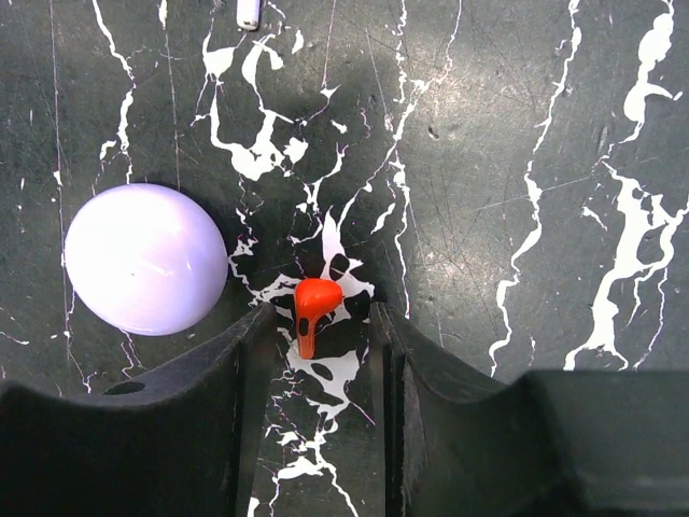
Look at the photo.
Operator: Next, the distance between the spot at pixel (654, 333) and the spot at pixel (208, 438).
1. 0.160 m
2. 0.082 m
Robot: 1.
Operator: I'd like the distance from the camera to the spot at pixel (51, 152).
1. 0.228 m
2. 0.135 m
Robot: 2.
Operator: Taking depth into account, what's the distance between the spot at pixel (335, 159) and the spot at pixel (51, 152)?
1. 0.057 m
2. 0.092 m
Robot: 2.
